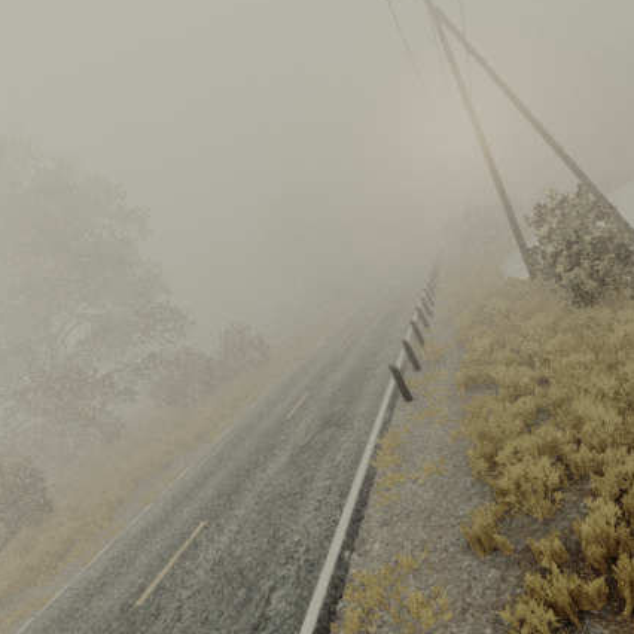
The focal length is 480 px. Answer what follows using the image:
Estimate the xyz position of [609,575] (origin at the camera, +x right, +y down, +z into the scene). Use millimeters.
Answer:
(2836, 2494, 4414)

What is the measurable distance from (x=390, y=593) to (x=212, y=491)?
7.13 meters

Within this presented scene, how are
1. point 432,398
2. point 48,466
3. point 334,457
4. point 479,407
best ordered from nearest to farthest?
1. point 479,407
2. point 334,457
3. point 432,398
4. point 48,466

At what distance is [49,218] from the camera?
1018 inches

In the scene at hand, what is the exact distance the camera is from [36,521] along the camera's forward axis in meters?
19.5

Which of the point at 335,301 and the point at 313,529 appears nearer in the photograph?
the point at 313,529

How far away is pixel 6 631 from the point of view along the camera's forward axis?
35.9 feet

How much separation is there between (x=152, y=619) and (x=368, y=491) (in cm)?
372

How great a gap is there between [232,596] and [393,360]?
396 inches

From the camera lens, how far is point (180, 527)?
35.2ft

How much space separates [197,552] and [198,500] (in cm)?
292

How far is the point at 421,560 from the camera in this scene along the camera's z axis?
6021 millimetres

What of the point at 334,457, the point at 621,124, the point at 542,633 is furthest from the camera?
the point at 621,124

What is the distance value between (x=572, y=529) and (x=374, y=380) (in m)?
9.64

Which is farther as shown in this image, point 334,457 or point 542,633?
point 334,457

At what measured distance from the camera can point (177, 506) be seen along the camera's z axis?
1232 cm

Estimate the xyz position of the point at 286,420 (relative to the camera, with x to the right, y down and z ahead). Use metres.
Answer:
(-0.86, 3.19, 15.02)

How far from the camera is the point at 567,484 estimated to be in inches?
232

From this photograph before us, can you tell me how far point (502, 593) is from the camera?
4871 mm

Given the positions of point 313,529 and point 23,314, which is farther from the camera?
point 23,314

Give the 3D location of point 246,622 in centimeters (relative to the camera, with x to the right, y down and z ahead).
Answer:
(-86, 390, 635)

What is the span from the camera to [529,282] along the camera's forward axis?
17.1m
